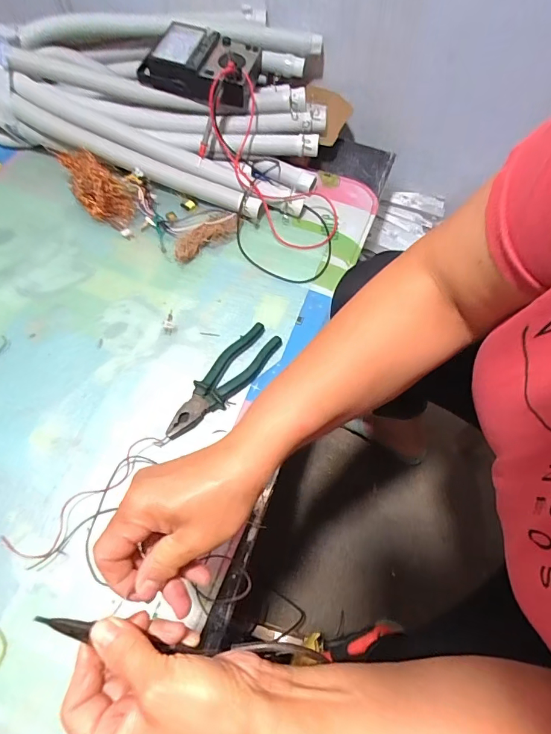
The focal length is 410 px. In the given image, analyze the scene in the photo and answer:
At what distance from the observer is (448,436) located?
78.3cm

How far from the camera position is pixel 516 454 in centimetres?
27.0

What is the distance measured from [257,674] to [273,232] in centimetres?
58.3

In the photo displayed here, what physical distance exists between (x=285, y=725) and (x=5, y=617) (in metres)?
0.384

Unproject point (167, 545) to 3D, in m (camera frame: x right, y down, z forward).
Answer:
(-0.069, 0.115, 0.266)

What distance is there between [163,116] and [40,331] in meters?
0.397

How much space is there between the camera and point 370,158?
0.761 m

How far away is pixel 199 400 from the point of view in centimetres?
53.1

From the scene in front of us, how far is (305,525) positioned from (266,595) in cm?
13.3

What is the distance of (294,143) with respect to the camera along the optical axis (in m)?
0.680

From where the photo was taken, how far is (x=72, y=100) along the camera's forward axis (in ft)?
2.109

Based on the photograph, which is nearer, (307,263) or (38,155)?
(307,263)

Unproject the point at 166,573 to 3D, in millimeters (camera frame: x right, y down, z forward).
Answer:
(-70, 134, 267)

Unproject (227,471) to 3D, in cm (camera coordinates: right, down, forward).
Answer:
(-3.1, 6.7, 26.6)

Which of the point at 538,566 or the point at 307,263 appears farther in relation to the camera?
the point at 307,263

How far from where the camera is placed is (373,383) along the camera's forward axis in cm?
29.5

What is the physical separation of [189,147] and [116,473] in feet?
1.680

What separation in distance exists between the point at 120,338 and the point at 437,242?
0.452 metres

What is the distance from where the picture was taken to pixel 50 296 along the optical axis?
613 mm

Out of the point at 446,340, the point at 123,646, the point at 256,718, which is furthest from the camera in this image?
the point at 446,340

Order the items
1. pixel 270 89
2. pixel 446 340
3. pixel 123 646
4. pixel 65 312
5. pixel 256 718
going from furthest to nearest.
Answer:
pixel 270 89, pixel 65 312, pixel 446 340, pixel 123 646, pixel 256 718

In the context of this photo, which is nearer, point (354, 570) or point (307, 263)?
point (307, 263)

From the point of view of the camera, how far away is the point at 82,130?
651 millimetres
